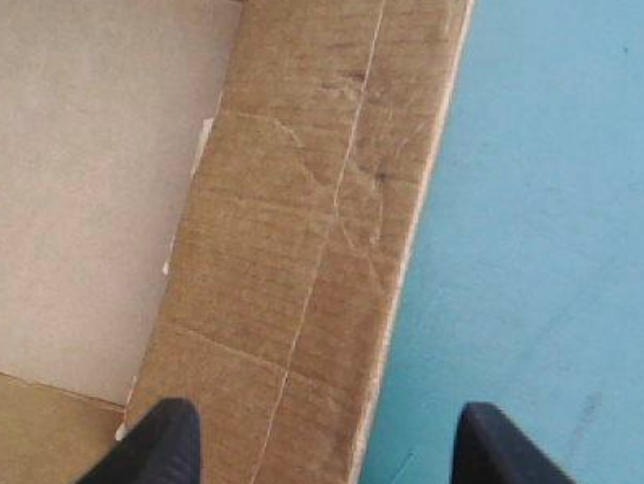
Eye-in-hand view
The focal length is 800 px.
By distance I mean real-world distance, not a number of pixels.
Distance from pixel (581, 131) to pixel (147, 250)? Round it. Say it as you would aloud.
Eighteen centimetres.

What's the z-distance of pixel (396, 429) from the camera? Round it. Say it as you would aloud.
Thirty-two centimetres.

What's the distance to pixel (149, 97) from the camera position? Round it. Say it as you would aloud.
Thirty-three centimetres.

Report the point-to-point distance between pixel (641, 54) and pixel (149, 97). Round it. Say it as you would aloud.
Twenty centimetres.

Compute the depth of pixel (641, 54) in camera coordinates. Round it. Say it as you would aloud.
Thirty-three centimetres.

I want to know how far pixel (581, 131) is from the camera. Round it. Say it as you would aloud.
Thirty-three centimetres.

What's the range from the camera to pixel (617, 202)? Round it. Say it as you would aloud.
Thirty-two centimetres.

